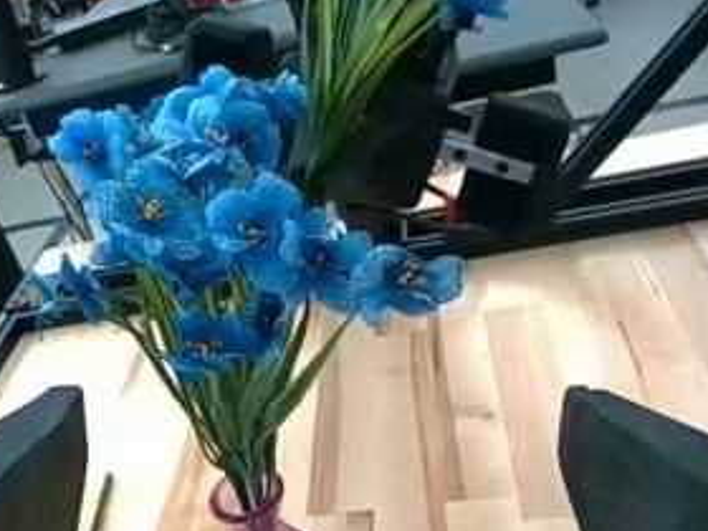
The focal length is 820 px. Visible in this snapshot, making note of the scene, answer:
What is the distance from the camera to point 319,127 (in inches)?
12.62

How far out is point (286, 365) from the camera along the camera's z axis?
0.950 ft

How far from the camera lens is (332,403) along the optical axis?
615 mm

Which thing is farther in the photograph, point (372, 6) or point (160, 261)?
point (372, 6)

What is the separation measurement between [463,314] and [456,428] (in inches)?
5.33

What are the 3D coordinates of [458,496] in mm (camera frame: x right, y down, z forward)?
(63, 143, 514)

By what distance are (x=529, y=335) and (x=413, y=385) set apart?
0.099 m

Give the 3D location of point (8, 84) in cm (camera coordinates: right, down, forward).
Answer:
(-47.4, -24.9, 107.6)

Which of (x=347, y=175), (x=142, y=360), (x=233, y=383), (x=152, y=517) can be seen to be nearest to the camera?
(x=233, y=383)

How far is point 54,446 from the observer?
0.289 ft

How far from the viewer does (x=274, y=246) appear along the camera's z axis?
244 millimetres

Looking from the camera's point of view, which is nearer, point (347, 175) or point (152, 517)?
point (347, 175)

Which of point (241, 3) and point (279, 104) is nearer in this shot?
point (279, 104)

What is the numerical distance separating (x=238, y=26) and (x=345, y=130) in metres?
0.101

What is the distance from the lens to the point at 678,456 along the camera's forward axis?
8.7 centimetres

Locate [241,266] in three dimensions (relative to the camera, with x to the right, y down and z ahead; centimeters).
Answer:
(-3.5, 0.0, 24.8)

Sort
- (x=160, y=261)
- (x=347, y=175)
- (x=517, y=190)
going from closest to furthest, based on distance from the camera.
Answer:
(x=160, y=261)
(x=347, y=175)
(x=517, y=190)

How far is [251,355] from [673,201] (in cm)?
56.1

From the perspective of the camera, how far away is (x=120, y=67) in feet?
3.412

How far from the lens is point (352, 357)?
65.7 cm

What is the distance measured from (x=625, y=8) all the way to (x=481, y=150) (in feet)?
12.435

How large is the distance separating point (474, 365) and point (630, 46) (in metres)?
3.131

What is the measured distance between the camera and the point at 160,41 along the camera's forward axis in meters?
1.065
